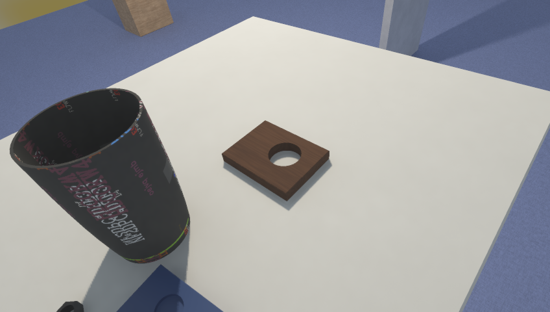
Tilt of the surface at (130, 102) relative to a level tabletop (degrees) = 90 degrees
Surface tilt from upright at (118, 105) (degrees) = 0 degrees
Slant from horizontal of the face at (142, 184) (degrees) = 89 degrees
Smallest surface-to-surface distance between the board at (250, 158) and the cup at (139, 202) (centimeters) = 6.2 centimeters
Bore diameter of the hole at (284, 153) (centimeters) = 3.5 centimeters
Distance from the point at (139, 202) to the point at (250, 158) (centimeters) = 13.1 centimeters
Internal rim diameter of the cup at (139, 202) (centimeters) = 7.6 centimeters
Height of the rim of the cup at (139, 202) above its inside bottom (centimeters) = 12.1 centimeters
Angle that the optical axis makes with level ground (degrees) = 44 degrees
